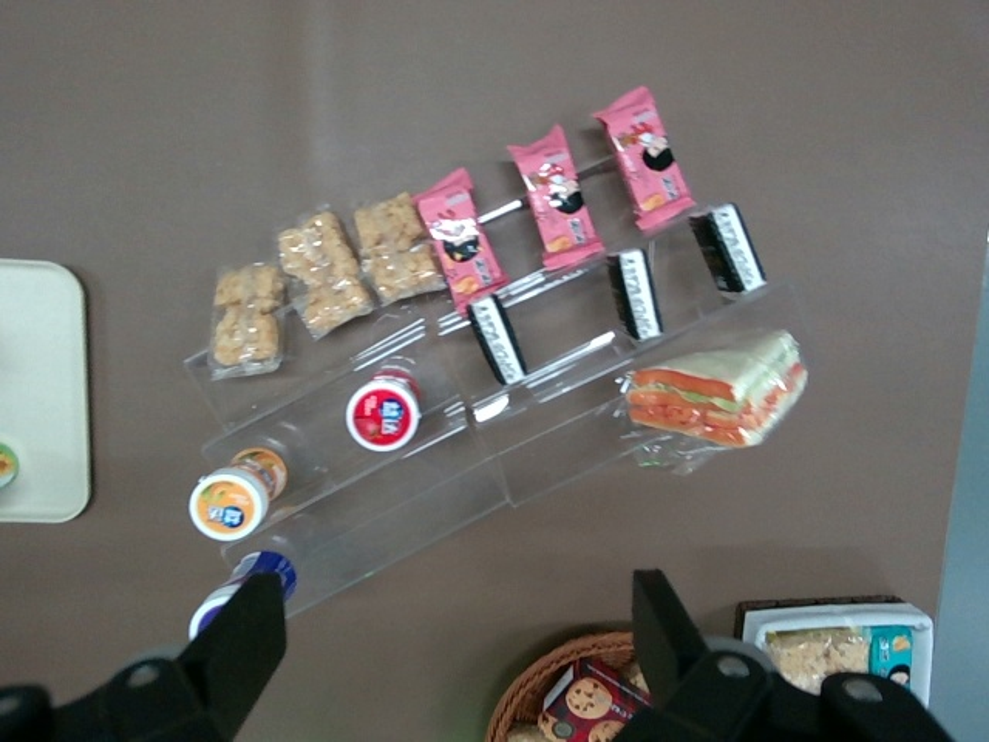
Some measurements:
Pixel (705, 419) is 23 centimeters above the table.
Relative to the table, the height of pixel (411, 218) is 3 centimeters.
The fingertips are 48 centimeters off the table.
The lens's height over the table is 63 centimeters.
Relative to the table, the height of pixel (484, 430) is 0 centimeters.
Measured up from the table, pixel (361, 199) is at 0 centimeters.
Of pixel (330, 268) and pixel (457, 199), pixel (457, 199) is higher.
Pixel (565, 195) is 7 centimeters above the table.
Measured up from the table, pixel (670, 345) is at 14 centimeters.
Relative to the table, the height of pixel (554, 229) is 7 centimeters.
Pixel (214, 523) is 17 centimeters above the table.
